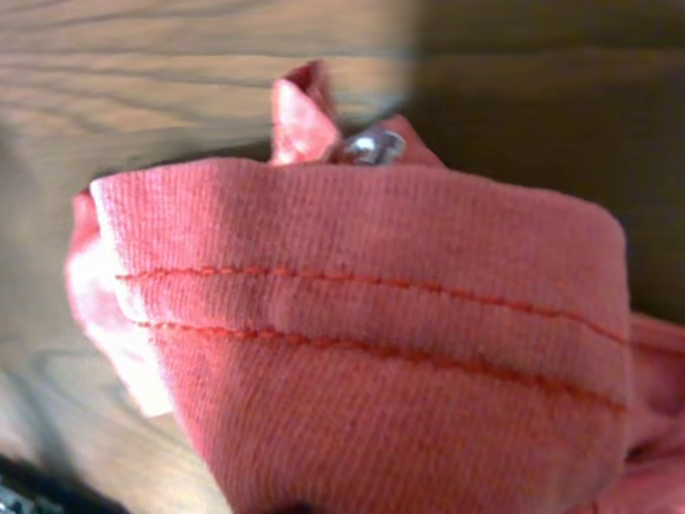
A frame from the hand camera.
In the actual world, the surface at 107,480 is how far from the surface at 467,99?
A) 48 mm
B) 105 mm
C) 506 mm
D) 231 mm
C
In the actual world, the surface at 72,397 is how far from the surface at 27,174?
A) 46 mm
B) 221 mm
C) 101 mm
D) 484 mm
B
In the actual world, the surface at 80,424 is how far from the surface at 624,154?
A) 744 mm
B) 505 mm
B
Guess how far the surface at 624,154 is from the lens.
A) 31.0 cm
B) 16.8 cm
B
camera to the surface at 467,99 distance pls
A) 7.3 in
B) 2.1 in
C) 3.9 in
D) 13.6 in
A
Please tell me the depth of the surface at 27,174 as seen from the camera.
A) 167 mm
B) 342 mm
B
